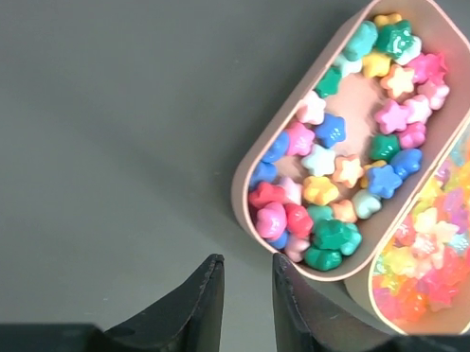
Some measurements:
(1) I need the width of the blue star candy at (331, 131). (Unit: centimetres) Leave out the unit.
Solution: 2.0
